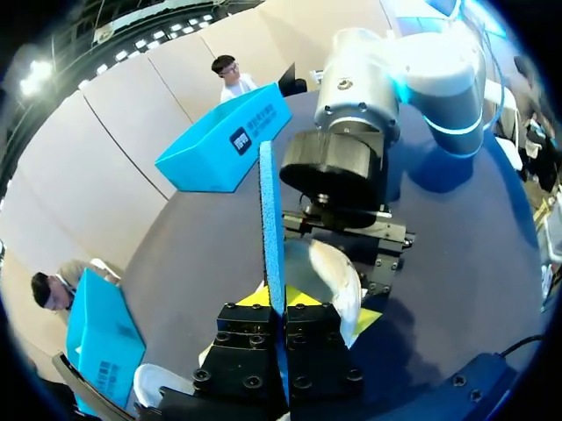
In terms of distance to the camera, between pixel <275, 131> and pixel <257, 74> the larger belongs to pixel <257, 74>.
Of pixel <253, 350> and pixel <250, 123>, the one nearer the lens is pixel <253, 350>.
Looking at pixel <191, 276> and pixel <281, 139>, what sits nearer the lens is pixel <191, 276>.
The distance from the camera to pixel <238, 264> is 28.2 cm.
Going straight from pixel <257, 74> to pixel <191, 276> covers 253.0 cm.
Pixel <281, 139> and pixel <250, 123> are 10.2 cm apart.
